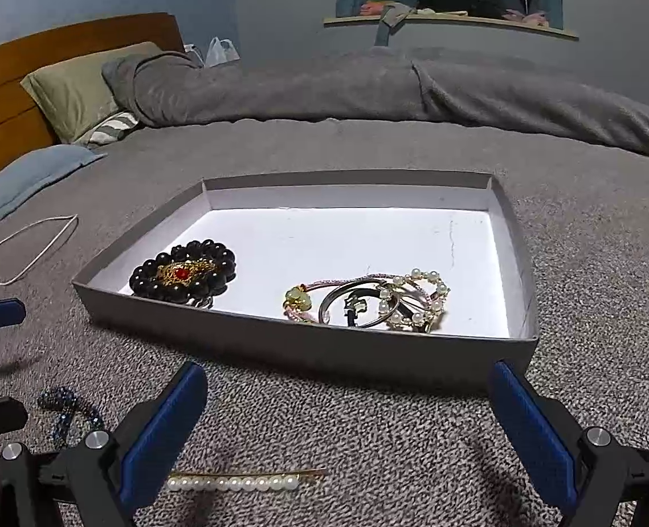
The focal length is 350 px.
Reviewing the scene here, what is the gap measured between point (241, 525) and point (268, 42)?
2646 millimetres

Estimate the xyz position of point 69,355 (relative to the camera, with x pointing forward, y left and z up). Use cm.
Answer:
(19.6, 18.3, -6.4)

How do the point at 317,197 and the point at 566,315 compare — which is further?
the point at 317,197

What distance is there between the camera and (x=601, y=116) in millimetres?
466

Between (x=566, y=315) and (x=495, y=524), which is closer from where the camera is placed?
(x=495, y=524)

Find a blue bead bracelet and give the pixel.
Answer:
[69,412]

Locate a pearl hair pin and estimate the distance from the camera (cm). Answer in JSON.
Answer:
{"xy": [240, 482], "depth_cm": 11.8}

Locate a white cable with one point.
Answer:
(8,282)

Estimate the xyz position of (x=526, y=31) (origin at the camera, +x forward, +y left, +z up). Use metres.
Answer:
(1.526, -1.205, 1.434)

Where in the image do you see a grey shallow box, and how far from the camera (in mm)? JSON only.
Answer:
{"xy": [314, 346], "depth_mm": 155}

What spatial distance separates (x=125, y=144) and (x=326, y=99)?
24.31 inches

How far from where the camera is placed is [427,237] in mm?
264

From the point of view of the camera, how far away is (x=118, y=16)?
1.169 m

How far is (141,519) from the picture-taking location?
0.332 feet

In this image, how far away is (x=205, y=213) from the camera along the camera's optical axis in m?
0.368

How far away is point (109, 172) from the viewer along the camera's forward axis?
63.4 cm

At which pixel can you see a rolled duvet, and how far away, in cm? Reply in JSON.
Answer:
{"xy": [405, 89], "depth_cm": 63.9}

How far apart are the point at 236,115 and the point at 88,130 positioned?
63.1cm

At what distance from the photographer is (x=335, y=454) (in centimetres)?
12.9

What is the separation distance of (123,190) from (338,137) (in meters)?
0.378

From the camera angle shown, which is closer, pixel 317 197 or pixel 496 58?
pixel 317 197

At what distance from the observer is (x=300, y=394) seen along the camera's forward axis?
0.159 meters

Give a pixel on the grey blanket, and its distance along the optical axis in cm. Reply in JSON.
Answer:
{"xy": [633, 294], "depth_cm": 17.1}
